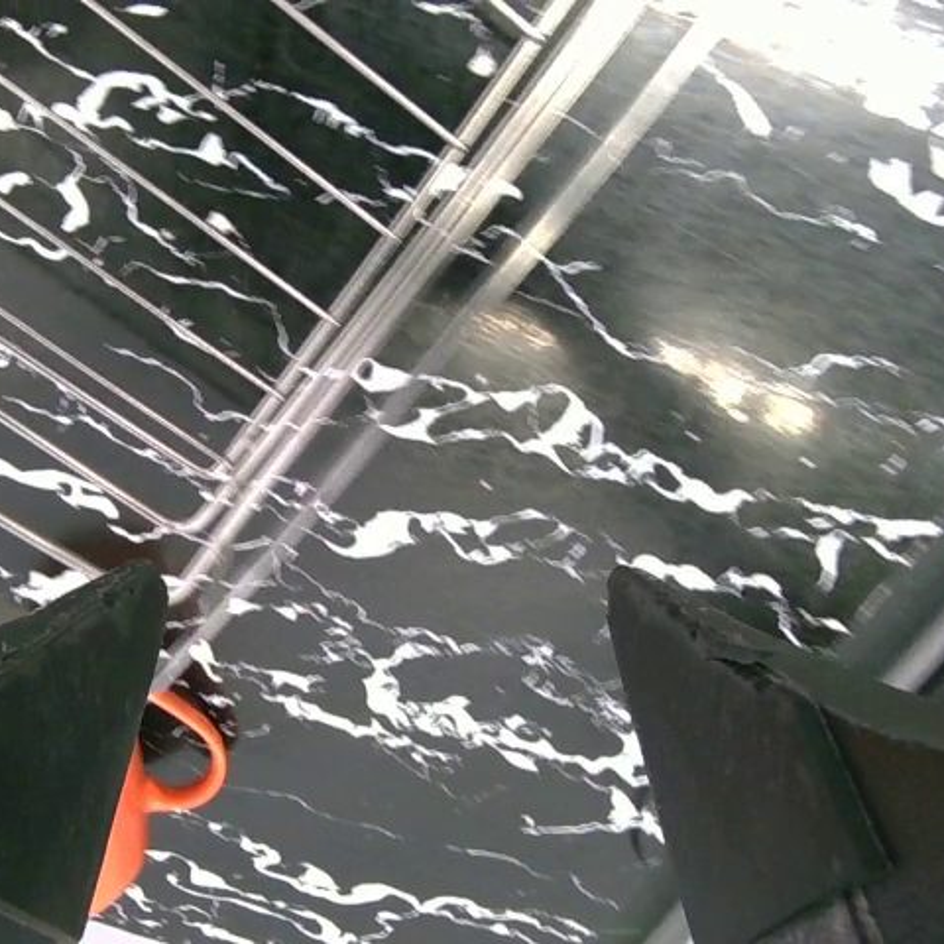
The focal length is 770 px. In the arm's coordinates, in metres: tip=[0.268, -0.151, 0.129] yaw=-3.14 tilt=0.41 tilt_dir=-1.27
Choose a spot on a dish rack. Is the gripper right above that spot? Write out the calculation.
Dish rack: pixel (559, 50)
Going straight down, the gripper lands at: (438, 375)
Error right in the image: about 0.030 m
Error up in the image: about 0.096 m
Image right, in the arm's axes = (cos(yaw), sin(yaw)) = (cos(-3.14), sin(-3.14)) = (-1.000, -0.002)
Image up, in the arm's axes = (-sin(yaw), cos(yaw)) = (0.002, -1.000)
Move = error right * image right + error up * image up = 0.030 * (-1.000, -0.002) + 0.096 * (0.002, -1.000) = (-0.030, -0.096) m
Target = tip + move = (0.268, -0.151) + (-0.030, -0.096) = (0.238, -0.247) m
Distance to move = sqrt((-0.030)^2 + (-0.096)^2) = 0.101 m
Lined up (within 0.02 m)? 0.101 >= 0.02, so no
